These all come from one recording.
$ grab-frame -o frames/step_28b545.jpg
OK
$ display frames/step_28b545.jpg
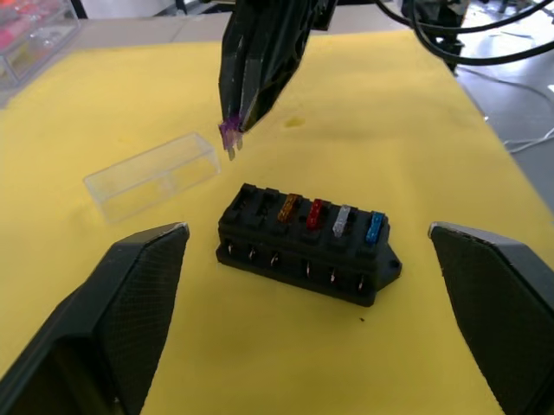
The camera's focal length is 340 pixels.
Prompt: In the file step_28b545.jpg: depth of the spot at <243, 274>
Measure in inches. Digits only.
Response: 8

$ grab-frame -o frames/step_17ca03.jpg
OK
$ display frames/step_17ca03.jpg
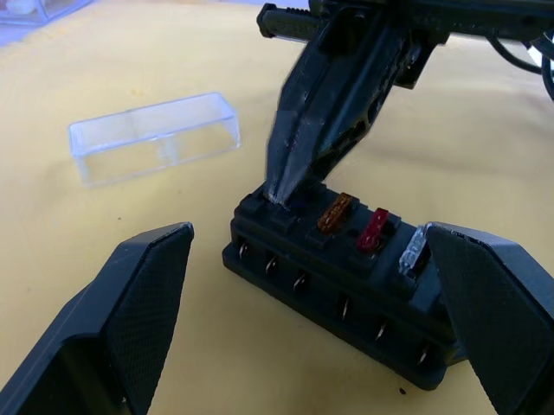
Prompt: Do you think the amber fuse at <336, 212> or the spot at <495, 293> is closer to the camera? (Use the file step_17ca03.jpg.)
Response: spot at <495, 293>

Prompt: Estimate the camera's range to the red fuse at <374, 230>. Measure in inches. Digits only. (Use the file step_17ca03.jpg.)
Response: 5

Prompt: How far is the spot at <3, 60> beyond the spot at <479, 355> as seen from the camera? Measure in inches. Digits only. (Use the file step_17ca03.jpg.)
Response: 9

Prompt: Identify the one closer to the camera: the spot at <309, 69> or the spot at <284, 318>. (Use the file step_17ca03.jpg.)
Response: spot at <309, 69>

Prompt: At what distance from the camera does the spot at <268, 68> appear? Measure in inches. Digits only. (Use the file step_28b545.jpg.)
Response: 6

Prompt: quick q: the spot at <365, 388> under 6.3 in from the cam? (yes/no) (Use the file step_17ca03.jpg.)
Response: yes

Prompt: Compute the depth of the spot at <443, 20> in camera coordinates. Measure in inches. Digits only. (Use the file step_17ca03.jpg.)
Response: 4

